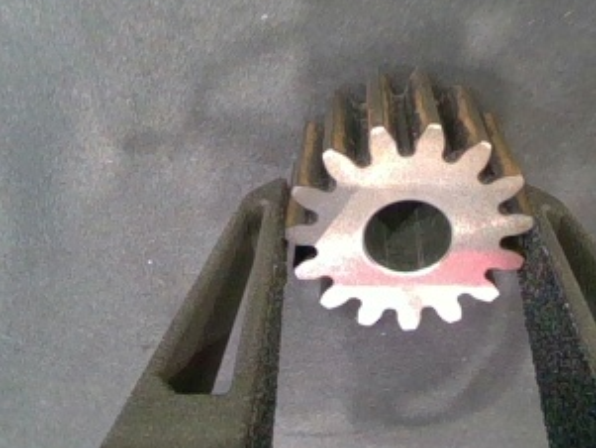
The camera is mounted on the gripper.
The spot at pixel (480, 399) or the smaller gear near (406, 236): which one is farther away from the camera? The spot at pixel (480, 399) is further.
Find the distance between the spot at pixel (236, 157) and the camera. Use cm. About 13 centimetres from the camera.
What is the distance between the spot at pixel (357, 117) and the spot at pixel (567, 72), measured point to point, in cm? 4 centimetres
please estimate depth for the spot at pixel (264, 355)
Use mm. I'd say 87 millimetres.
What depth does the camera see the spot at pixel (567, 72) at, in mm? Approximately 119 millimetres.
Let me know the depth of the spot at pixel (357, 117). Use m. The depth is 0.12 metres.
